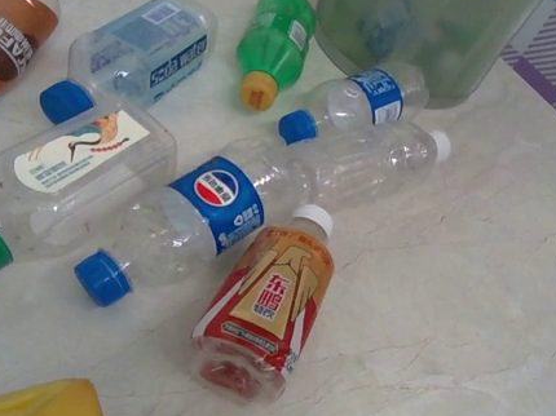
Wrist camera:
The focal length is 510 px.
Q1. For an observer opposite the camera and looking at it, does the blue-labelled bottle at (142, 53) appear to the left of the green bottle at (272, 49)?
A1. no

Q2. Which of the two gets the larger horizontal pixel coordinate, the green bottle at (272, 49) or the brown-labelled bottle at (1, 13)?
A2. the green bottle

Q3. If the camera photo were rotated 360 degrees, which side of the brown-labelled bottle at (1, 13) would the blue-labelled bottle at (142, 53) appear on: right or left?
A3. right

